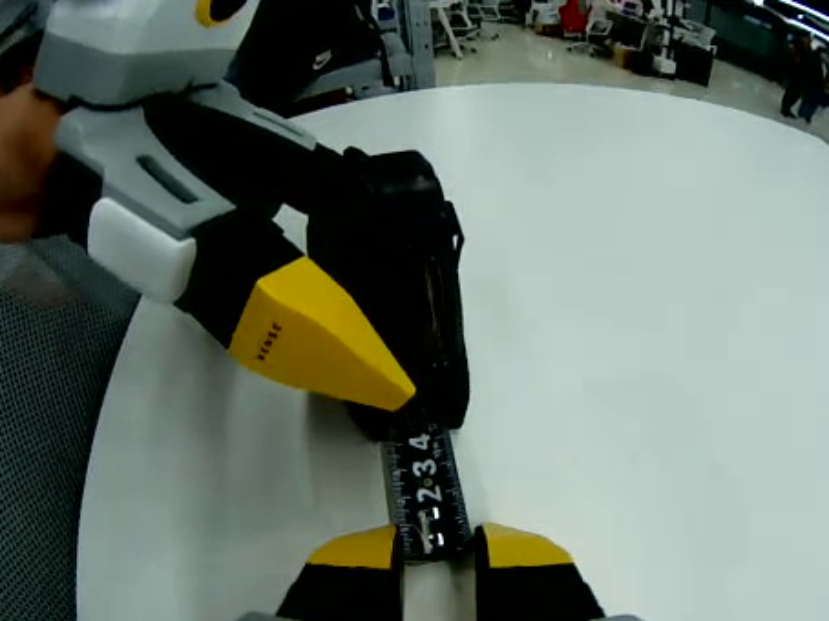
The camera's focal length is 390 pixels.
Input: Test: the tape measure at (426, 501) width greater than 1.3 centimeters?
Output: Yep
